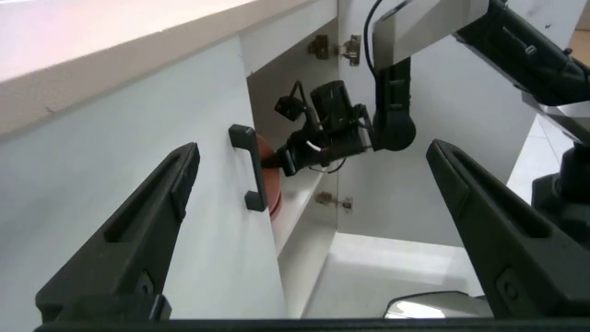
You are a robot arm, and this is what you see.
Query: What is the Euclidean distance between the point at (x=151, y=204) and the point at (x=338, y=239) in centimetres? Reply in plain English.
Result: Approximately 85.7 cm.
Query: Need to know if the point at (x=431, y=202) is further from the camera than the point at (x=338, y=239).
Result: No.
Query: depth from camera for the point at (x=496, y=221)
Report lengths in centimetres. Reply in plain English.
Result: The point at (x=496, y=221) sits about 8.5 cm away.
